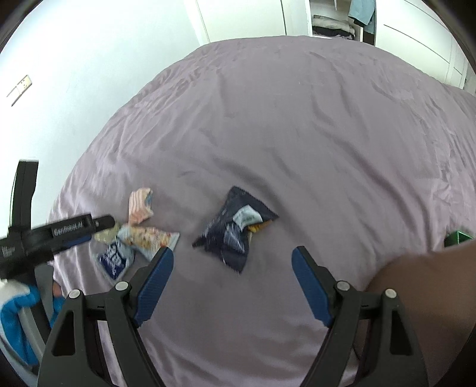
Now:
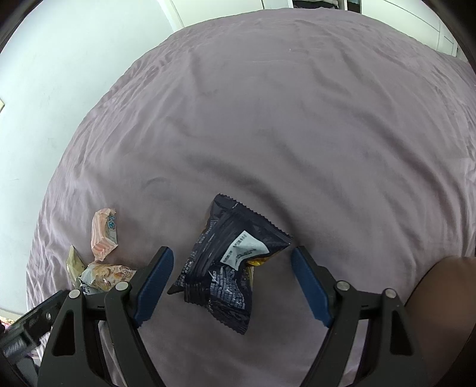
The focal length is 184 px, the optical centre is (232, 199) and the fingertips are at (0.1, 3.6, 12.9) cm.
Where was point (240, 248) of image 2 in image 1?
[245, 214]
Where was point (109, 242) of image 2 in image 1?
[147, 211]
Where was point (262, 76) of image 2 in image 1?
[273, 104]
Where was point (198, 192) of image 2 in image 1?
[219, 183]
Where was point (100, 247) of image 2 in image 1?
[138, 214]
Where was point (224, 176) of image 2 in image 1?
[238, 174]
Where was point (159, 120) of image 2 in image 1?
[193, 129]
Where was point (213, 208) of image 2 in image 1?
[229, 194]
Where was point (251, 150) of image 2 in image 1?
[258, 159]
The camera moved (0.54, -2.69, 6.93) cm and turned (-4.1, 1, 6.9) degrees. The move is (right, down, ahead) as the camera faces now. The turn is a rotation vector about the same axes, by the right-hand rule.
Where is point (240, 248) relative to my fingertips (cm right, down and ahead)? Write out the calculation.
Match in image 1: (245, 214)
Lens distortion: small
Without the rotation = (245, 214) rotated by (4.1, -1, -6.9) degrees = (243, 199)
Disparity in y = 199 - 248 = -49 px
Pixels from centre = 199 - 199 = 0 px
Depth = (focal length * move down - pixels from centre * move ahead) / disparity = (184 * (-2.69) - 0 * 6.93) / (-49) = (-494.96 - 0) / (-49) = -494.96 / (-49) = 10.1 cm
Right of the camera = (x - centre x) * depth / focal length = (240 - 232) * 10.1 / 184 = 0.4 cm
Down from the camera = (y - centre y) * depth / focal length = (248 - 199) * 10.1 / 184 = 2.7 cm
From the fingertips = (right, down, depth) - fingertips = (0.4, 2.7, 10.1) - (0.1, 3.6, 12.9) = (0.3, -0.9, -2.8) cm
Between the fingers? maybe
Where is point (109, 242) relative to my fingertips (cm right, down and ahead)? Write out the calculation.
Match in image 1: (147, 211)
Lens distortion: too large to triangulate
Depth by eye ≈ 13.1 cm
Right of the camera ≈ -10.8 cm
Down from the camera ≈ 3.7 cm
From the fingertips = (right, down, depth) - fingertips = (-10.8, 3.7, 13.1) - (0.1, 3.6, 12.9) = (-10.9, 0.1, 0.2) cm
Between the fingers? no
